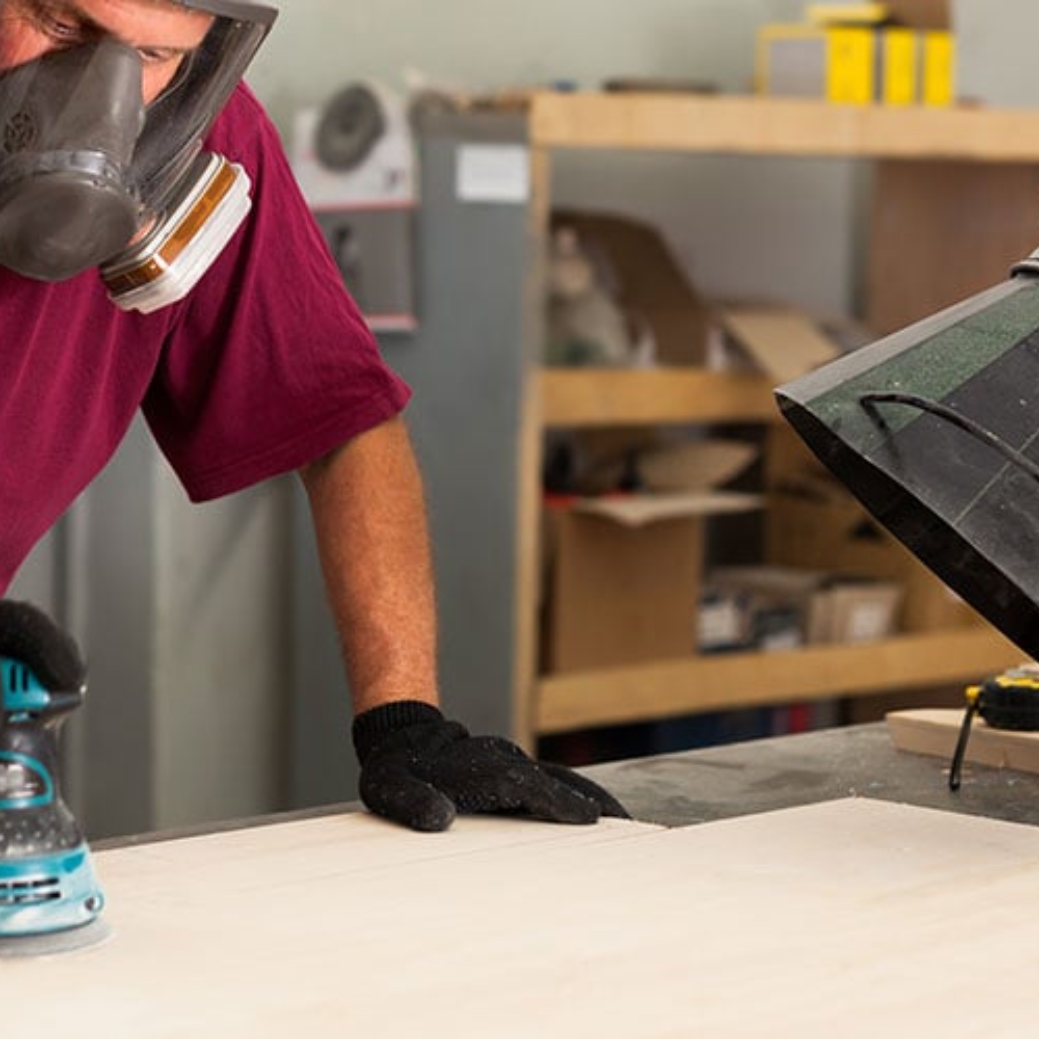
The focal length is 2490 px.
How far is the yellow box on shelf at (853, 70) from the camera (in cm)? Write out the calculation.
Edges: (850, 26), (850, 104)
Actual size ≈ 14.0 cm
Size in the image = 104 − 26 = 78 px
Distance from the camera = focal length × actual size / size in the image = 2490 × 14.0 / 78 = 446.9 cm
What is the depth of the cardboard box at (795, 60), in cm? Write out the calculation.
Edges: (790, 22), (790, 98)
Actual size ≈ 13.7 cm
Size in the image = 98 − 22 = 76 px
Distance from the camera = focal length × actual size / size in the image = 2490 × 13.7 / 76 = 448.9 cm
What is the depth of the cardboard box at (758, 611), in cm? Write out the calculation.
Edges: (704, 589), (821, 589)
Actual size ≈ 22.1 cm
Size in the image = 821 − 704 = 117 px
Distance from the camera = focal length × actual size / size in the image = 2490 × 22.1 / 117 = 470.3 cm
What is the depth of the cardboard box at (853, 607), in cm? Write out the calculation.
Edges: (806, 611), (900, 611)
Actual size ≈ 17.6 cm
Size in the image = 900 − 806 = 94 px
Distance from the camera = focal length × actual size / size in the image = 2490 × 17.6 / 94 = 466.2 cm
